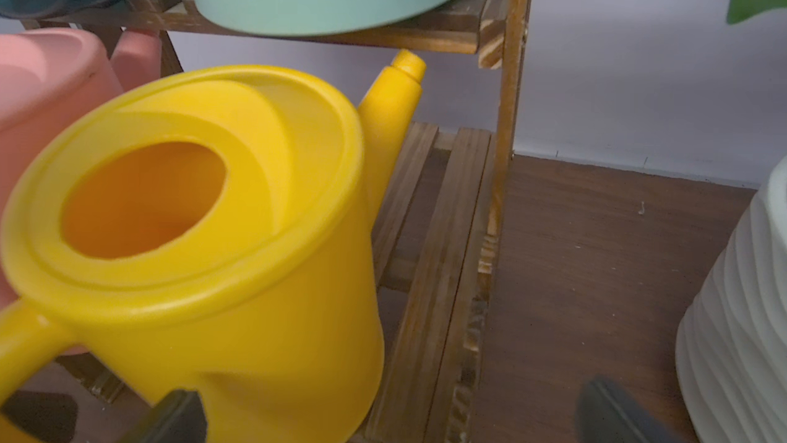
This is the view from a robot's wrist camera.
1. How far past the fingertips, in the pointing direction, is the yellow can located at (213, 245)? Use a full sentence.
The forward distance from the fingertips along the gripper's axis to the yellow can located at (213, 245) is 2.1cm.
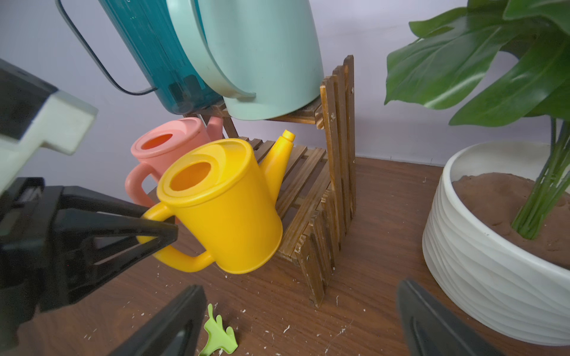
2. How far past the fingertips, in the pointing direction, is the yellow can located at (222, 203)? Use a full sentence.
The forward distance from the fingertips along the gripper's axis to the yellow can located at (222, 203) is 9.0cm.
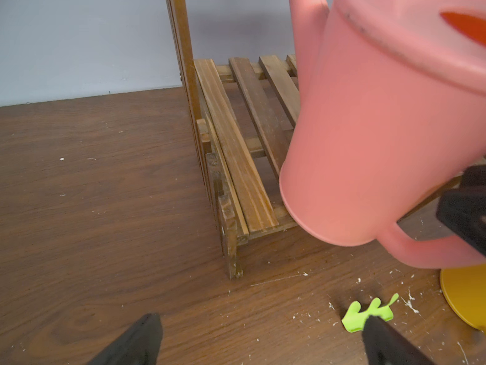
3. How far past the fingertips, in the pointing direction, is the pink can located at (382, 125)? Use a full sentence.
The forward distance from the fingertips along the gripper's axis to the pink can located at (382, 125) is 1.8cm.
